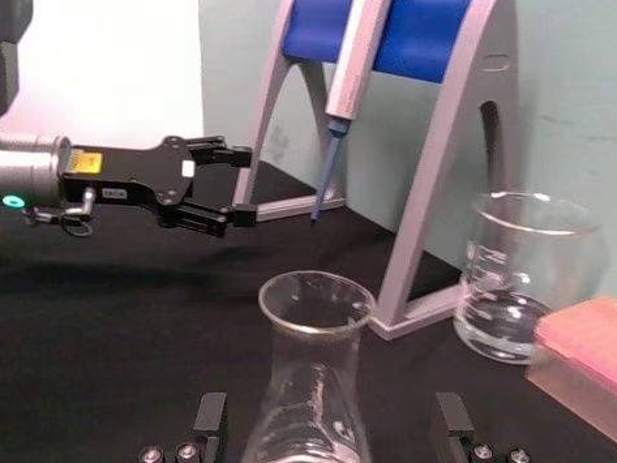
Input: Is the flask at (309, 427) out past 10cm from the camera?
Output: Yep.
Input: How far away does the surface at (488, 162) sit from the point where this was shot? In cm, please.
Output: 44.2
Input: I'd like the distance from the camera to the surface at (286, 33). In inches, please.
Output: 22.8
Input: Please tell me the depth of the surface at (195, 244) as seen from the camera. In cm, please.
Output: 58.1
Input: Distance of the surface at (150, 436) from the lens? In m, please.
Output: 0.320
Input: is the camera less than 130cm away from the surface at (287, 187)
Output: Yep.
